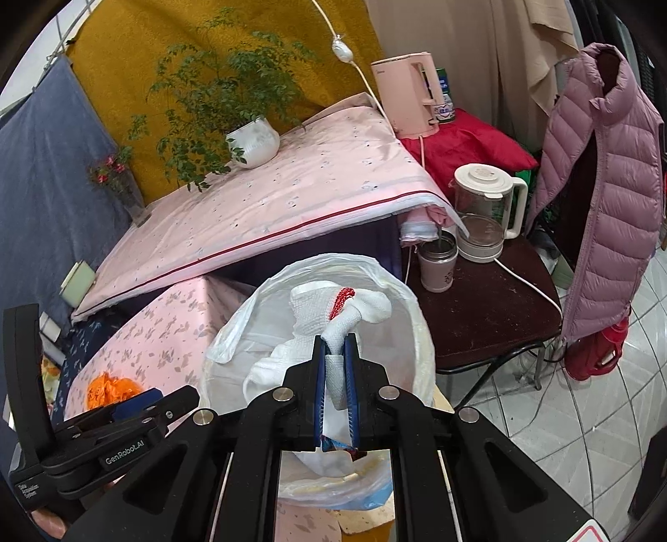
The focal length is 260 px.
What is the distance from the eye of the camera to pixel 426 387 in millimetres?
175

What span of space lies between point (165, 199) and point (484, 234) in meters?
1.36

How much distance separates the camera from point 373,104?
0.71 metres

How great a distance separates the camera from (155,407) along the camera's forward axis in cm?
12.1

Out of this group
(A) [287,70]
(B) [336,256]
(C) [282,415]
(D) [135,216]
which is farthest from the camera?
(D) [135,216]

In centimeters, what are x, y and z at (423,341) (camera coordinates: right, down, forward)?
(7.3, 5.1, 20.1)

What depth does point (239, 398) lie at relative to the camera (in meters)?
0.27

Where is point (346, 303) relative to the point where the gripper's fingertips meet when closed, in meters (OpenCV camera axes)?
(0.005, -0.024, 0.012)

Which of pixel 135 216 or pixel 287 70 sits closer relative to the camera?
pixel 287 70

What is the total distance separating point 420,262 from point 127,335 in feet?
2.19

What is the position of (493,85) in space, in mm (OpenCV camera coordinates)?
(580, -713, 602)

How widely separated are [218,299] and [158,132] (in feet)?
2.98

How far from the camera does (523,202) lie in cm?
47.2

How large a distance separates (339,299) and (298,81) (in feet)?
2.88

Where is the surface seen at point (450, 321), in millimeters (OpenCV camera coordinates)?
(245, 88, 510)

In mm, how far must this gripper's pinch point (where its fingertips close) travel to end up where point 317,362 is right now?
31

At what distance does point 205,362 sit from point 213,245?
23.5 centimetres

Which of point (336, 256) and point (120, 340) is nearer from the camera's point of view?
point (336, 256)

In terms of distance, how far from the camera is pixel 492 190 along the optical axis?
1.418 feet

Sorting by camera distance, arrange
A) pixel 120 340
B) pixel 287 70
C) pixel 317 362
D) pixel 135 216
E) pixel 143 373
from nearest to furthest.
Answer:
pixel 317 362 < pixel 143 373 < pixel 120 340 < pixel 287 70 < pixel 135 216

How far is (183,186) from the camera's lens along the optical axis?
3.485 ft

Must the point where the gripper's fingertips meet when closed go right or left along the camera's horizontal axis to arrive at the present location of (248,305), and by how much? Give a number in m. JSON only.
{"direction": "left", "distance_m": 0.107}

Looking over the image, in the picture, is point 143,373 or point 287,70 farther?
point 287,70

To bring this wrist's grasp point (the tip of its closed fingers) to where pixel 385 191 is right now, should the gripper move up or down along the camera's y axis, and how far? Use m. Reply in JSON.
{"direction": "up", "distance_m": 0.163}

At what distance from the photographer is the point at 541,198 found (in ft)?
1.60

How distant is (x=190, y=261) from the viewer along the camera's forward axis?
0.44m

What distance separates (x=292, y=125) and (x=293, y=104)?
8.3 cm
